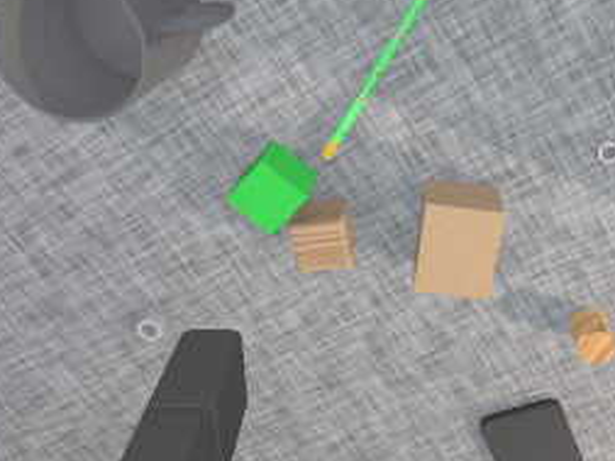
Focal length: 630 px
When the spot at (384, 359) and the nut at (613, 154) are compared by camera distance, the farther is the spot at (384, 359).
The segment joining the mug at (89, 32) and the cube at (323, 235) has a length of 21.2cm.
The segment joining the pencil at (377, 71) and the cylinder at (591, 335) has a length of 25.5cm.
The actual distance between the nut at (613, 154) and the spot at (325, 220) is close to 20.8cm.
